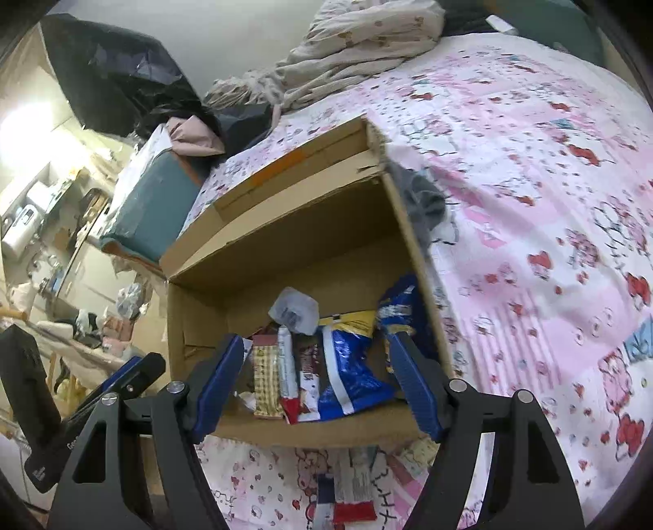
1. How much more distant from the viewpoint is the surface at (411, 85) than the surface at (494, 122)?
17.2 centimeters
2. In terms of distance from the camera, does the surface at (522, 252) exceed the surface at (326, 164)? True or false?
false
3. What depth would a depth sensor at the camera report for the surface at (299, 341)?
27.0 centimeters
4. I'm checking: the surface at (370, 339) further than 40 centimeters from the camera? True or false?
false
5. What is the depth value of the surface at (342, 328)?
23.5 centimeters
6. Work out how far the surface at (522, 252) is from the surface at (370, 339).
18.4 centimeters
